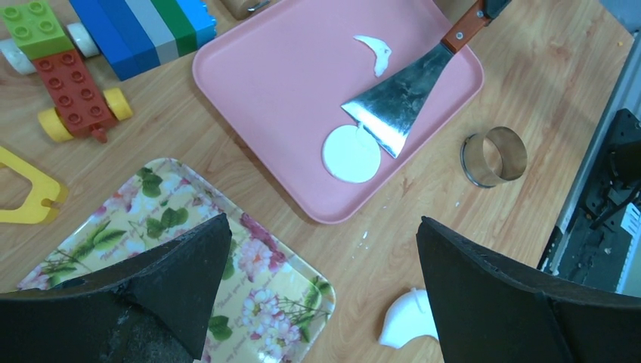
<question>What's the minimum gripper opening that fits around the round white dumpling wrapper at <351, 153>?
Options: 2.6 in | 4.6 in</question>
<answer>2.6 in</answer>
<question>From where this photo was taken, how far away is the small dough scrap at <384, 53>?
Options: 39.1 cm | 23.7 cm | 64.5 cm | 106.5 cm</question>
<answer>39.1 cm</answer>
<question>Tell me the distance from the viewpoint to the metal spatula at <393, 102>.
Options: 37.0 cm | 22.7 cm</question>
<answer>37.0 cm</answer>
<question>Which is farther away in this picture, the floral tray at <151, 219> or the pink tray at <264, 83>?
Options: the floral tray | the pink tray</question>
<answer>the pink tray</answer>
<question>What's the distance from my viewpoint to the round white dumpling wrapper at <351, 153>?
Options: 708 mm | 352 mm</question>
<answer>352 mm</answer>
